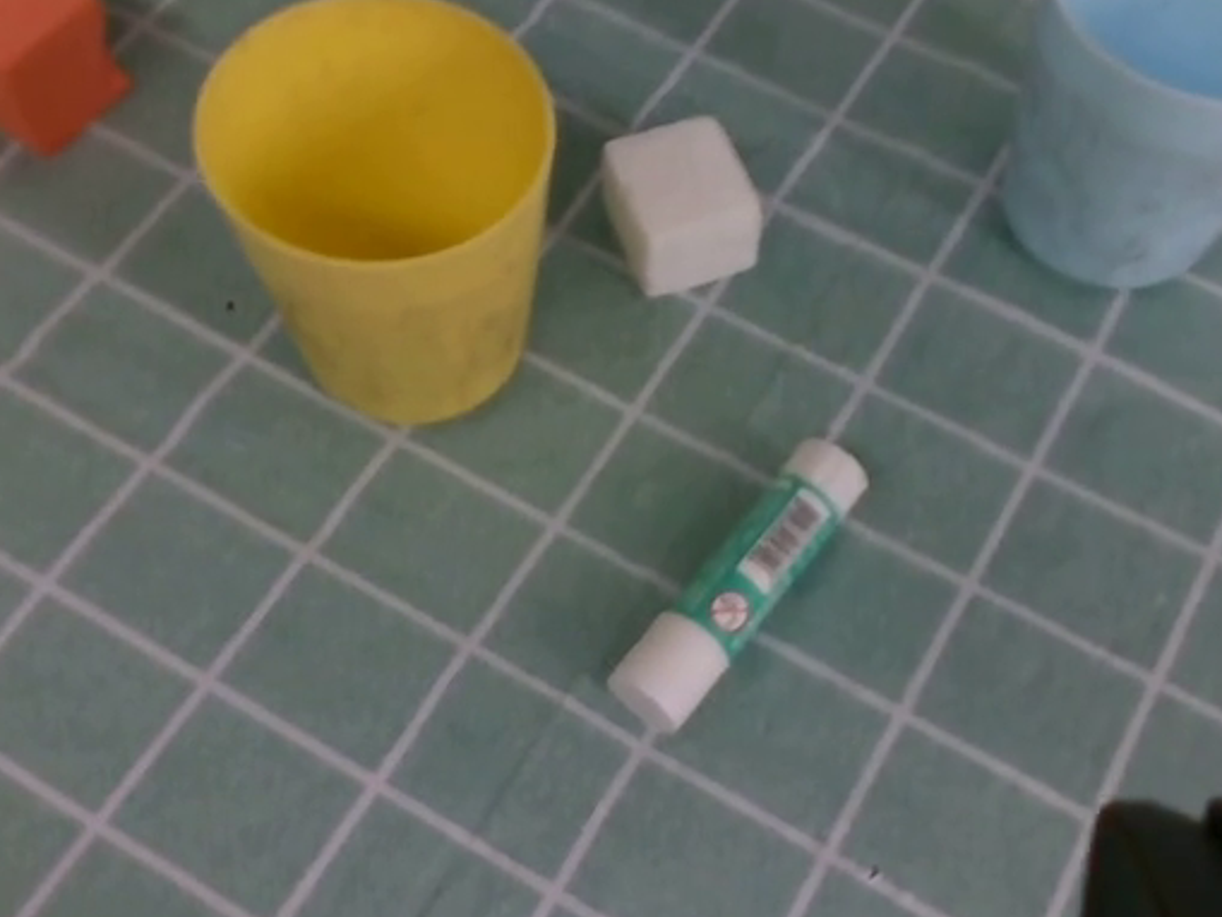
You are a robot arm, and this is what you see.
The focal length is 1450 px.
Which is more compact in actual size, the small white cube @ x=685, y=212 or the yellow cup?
the small white cube
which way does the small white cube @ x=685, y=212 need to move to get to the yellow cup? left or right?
left
